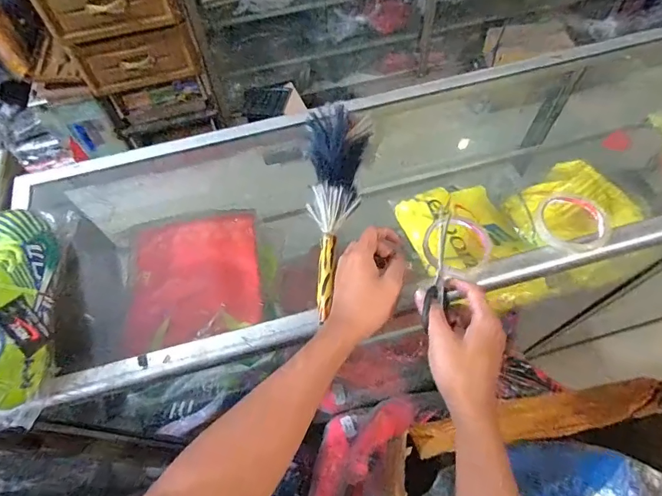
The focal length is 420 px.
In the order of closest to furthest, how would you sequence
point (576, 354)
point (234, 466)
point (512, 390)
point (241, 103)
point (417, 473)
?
point (234, 466), point (417, 473), point (512, 390), point (576, 354), point (241, 103)

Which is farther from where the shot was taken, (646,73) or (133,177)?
(133,177)

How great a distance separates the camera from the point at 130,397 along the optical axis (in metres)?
0.606

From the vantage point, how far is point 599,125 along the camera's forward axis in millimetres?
1179

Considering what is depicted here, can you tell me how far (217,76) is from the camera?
1731mm

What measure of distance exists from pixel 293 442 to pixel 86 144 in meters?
1.747

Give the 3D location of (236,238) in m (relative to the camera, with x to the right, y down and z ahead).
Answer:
(-0.172, -0.017, 0.747)

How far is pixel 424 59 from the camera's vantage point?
197.8 centimetres

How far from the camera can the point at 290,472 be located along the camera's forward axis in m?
1.140

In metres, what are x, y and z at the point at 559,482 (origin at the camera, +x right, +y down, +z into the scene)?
(0.319, 0.328, 0.591)

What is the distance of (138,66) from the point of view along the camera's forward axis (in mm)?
1507

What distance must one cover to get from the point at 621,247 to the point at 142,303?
71.0cm

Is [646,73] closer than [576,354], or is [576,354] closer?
[646,73]

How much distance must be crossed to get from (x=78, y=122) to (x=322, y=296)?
63.24 inches

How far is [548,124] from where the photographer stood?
0.886 meters

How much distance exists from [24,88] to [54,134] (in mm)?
266

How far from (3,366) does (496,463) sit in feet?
1.641

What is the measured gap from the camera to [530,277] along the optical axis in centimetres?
54.8

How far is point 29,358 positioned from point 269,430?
0.276 meters

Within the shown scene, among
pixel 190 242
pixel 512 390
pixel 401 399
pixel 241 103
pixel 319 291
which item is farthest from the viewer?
pixel 241 103

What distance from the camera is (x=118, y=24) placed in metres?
1.369

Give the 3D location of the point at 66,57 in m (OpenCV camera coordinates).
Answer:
(-0.932, -0.670, 1.442)

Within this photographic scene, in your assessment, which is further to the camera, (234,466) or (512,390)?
(512,390)
